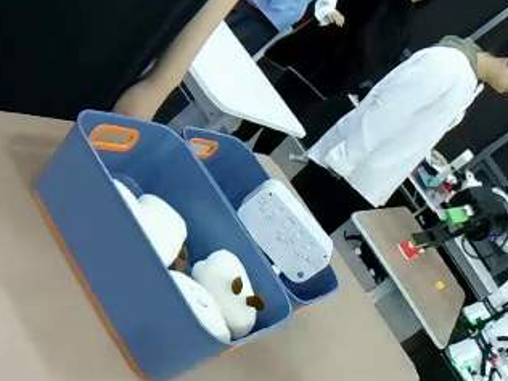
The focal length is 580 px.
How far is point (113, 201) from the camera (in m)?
0.510
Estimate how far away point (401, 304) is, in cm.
231.9
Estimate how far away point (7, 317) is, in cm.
44.6
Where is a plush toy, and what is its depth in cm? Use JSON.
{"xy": [219, 274], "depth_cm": 61.8}
